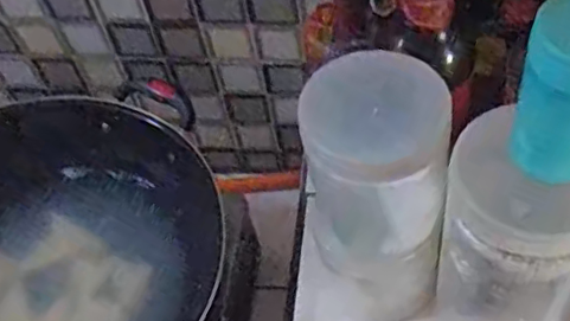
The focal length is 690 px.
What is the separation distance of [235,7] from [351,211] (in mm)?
303

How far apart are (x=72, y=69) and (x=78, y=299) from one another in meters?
0.255

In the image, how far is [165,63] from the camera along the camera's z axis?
0.757 m

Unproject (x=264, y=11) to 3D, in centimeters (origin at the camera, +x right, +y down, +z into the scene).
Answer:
(-1.8, -14.4, 67.8)

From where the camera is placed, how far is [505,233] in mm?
340

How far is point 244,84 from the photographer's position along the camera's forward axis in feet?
2.496

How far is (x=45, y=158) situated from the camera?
0.695 metres

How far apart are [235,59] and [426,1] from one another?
0.338 m

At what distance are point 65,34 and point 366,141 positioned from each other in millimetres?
457

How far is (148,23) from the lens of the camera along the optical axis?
0.713m

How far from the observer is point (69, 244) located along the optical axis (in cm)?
68.4

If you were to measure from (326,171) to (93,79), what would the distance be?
439 mm

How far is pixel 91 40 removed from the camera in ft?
2.442

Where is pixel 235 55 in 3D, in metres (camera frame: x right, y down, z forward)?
(-0.050, -0.109, 0.733)

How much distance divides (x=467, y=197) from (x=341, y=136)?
0.082 metres

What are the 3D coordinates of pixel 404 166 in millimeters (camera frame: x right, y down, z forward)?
(70, 4, 396)

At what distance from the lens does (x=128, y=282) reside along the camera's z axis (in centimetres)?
67.9

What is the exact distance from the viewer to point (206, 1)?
67.8 cm
